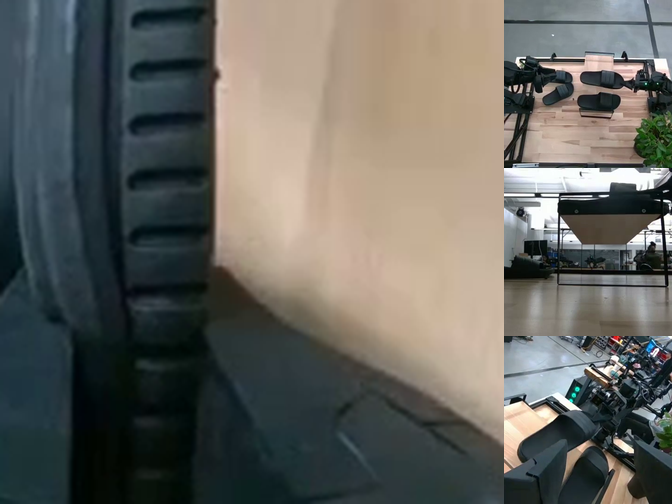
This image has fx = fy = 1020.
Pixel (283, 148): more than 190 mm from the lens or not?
Yes.
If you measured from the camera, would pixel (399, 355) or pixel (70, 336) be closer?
pixel (70, 336)
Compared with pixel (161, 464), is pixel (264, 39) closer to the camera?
No.
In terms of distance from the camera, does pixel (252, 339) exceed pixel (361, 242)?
No.
